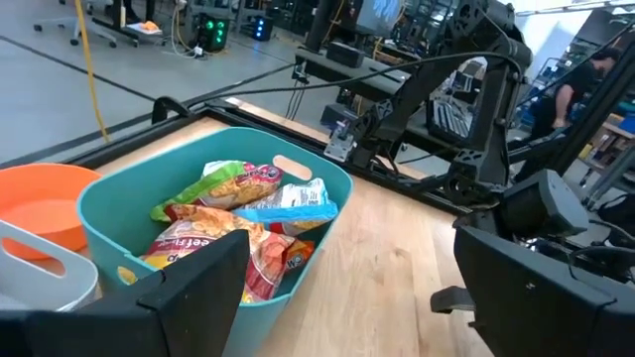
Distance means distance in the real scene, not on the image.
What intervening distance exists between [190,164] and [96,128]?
2.139 m

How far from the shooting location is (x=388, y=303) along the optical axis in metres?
0.421

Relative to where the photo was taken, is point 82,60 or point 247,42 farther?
point 247,42

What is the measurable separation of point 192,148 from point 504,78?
1.315 feet

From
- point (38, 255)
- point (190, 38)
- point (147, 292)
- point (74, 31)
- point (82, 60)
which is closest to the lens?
point (147, 292)

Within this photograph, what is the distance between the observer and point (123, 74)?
9.340ft

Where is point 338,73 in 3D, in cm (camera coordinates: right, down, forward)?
(6.0, -34.5, 102.6)

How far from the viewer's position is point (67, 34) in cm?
324.6

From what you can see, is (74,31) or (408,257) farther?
(74,31)

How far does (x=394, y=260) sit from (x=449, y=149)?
55.4 centimetres

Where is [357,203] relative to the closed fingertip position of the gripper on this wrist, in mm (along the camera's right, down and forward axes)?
(62, 23, 507)

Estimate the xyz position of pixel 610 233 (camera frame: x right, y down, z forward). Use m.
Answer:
(0.651, 0.116, 0.713)

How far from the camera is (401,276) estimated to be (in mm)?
477

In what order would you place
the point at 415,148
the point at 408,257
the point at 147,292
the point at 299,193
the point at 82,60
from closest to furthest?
1. the point at 147,292
2. the point at 299,193
3. the point at 408,257
4. the point at 415,148
5. the point at 82,60

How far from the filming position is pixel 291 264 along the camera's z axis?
316 mm

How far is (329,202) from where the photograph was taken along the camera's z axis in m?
0.362

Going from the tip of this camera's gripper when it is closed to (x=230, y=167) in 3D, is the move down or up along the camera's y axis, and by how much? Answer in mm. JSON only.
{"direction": "up", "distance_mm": 35}

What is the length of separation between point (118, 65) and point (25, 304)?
3374mm

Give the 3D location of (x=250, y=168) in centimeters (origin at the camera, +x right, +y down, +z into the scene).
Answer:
(-8.0, -1.6, 36.9)

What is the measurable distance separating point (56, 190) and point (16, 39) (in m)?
3.558

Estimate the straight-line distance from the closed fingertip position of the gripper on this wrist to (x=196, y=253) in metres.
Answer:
0.049

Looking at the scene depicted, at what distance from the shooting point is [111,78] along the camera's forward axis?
270.6 centimetres

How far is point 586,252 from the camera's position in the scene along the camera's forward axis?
72.2 centimetres

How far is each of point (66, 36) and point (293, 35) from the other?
360.4cm

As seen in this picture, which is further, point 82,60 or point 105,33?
point 105,33

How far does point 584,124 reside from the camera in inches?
23.10

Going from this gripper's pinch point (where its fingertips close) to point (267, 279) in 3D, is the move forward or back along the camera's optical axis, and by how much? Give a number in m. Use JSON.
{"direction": "forward", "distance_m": 0.168}
